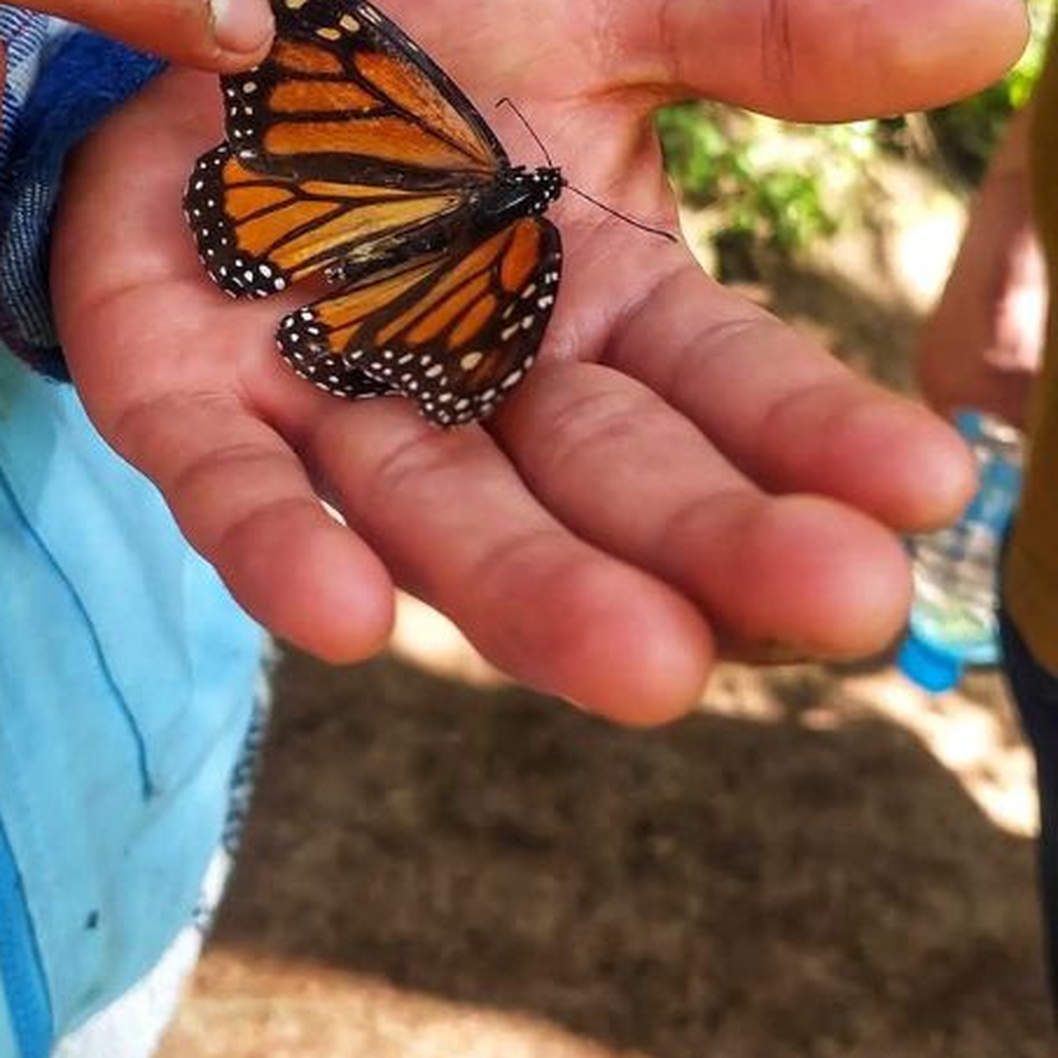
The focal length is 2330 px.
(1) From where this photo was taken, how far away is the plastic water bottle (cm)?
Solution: 108.8 cm
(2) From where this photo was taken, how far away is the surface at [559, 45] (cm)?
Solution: 53.3 cm
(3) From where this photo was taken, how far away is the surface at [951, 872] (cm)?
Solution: 102.1 cm
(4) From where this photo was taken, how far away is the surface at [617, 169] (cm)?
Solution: 53.0 cm
